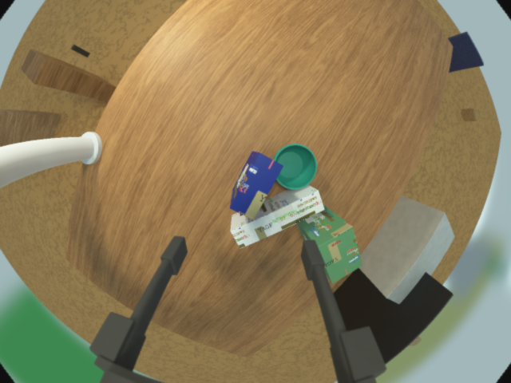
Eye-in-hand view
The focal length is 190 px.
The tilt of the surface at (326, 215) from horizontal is 90°.
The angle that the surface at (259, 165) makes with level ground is 0°.
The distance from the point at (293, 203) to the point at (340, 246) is 4.9 inches.
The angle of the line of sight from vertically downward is 14°.
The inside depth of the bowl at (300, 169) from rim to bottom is 1.8 inches.
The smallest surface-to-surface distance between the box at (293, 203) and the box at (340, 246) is 0.5 inches.
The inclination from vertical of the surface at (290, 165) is 90°.
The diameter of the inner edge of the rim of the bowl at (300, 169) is 3.6 inches.
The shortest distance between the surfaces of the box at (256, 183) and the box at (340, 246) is 4.7 inches.
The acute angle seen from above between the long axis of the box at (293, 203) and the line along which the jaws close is 25°.
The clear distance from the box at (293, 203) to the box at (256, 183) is 1.2 inches.
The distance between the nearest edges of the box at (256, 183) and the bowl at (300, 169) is 0.2 inches.
